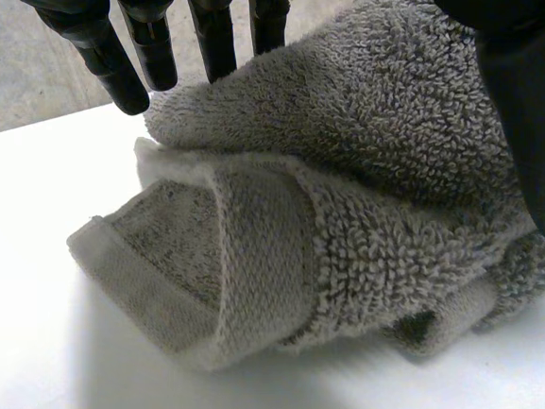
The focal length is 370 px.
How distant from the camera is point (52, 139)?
42.8 centimetres

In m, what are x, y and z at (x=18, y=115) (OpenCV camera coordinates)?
(-0.354, -0.124, 0.520)

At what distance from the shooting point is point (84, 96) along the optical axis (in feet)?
1.828

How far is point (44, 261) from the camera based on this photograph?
25.7 cm

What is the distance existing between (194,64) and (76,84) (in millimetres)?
189

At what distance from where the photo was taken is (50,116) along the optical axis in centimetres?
54.1

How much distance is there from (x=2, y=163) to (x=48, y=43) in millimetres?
227

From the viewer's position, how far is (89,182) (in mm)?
343

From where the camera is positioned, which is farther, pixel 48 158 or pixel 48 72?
pixel 48 72

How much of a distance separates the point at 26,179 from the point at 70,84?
9.89 inches

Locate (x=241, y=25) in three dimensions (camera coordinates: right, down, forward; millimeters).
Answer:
(-55, -317, 659)

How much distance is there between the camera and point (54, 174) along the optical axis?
0.360m

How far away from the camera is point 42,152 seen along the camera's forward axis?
0.400 m

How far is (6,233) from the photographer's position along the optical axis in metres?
0.285

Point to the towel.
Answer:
[353, 195]

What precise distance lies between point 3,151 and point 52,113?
0.159 meters
